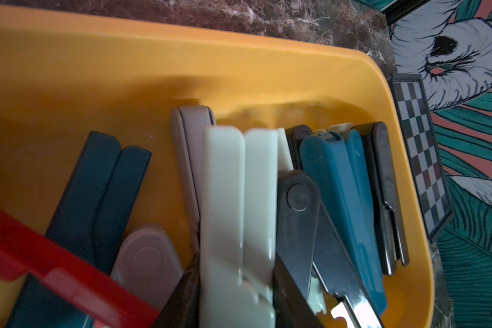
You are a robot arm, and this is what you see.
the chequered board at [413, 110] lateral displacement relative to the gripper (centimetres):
right 30.2
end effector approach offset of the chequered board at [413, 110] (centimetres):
25.2
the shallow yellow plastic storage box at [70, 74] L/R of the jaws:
left
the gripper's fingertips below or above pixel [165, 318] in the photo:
above
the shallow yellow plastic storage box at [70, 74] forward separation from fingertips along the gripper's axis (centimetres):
2.8
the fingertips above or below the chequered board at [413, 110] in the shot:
below
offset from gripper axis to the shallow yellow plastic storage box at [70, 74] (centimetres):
left 7.4; up 8.1
